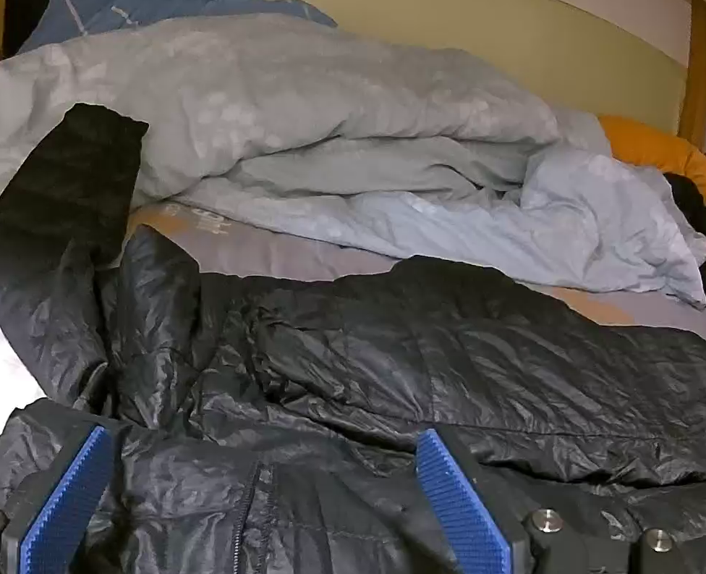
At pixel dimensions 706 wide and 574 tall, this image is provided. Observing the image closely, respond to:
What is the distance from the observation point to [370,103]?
0.607m

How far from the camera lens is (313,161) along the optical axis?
58.9 cm

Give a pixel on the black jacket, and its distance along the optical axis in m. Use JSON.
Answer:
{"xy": [336, 548], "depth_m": 0.124}

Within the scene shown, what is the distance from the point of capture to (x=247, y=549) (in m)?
0.115

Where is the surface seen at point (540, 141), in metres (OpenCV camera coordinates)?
(0.357, -0.264, 0.742)

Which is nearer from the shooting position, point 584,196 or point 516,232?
point 516,232

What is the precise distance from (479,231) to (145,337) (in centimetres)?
43.7

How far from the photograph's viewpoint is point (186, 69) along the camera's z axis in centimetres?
54.6

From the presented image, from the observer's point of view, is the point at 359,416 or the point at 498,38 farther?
the point at 498,38

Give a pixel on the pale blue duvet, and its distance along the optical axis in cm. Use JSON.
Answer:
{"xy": [264, 128], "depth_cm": 54.7}

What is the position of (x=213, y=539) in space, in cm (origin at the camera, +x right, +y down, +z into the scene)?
(-4.0, 7.8, 11.6)

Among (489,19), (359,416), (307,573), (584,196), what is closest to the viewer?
(307,573)

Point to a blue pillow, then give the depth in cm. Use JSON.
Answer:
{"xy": [148, 5], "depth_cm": 74.6}

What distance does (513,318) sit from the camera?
377 mm

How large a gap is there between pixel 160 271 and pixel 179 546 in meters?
0.188

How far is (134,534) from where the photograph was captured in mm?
112

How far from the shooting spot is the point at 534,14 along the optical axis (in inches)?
36.70

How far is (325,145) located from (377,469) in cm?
48.3

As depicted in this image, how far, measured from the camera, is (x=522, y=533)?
0.072 metres

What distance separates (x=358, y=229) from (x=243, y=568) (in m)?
0.458
